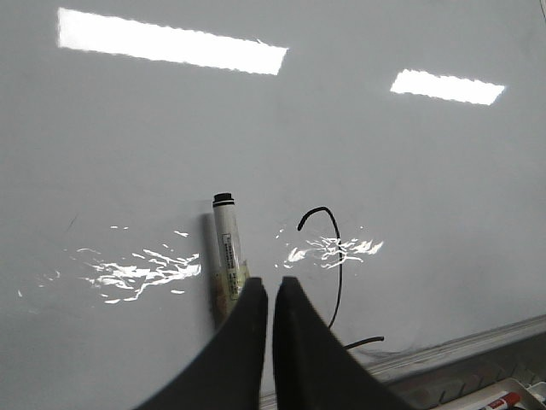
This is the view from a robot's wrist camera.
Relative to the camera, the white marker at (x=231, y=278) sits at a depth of twenty-nine centimetres.
